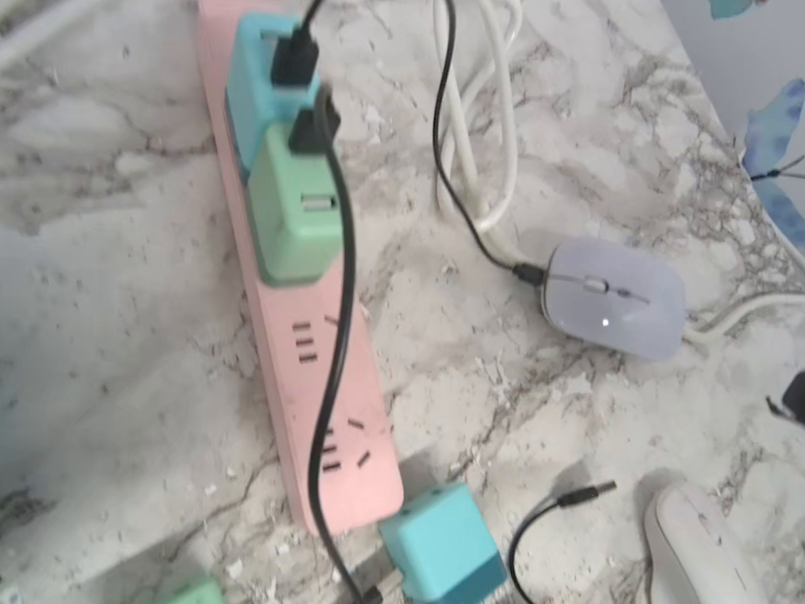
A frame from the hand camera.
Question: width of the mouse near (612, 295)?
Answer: 58 mm

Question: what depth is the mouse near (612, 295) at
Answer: 277 mm

